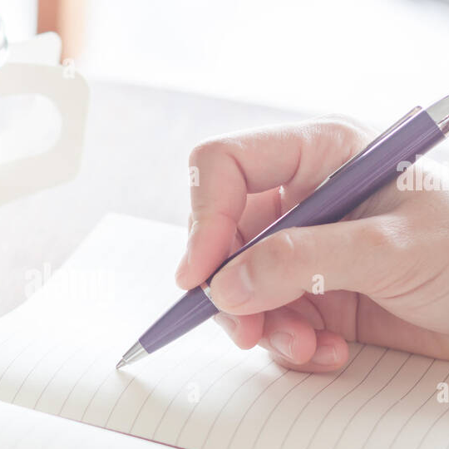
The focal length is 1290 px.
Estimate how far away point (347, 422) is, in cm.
37.8
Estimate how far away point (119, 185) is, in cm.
54.9
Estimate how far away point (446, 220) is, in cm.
40.4
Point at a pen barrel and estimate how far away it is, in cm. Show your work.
Location: (358, 179)
Opposite edges: (209, 280), (436, 125)
Size in the image = sqrt((436 - 209)^2 + (280 - 125)^2) = 275 px
True size ≈ 8.5 cm
Depth = focal length * true size / size in the image = 1290 * 8.5 / 275 = 39.9 cm
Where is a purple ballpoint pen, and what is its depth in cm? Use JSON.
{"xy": [329, 199], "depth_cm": 40.0}
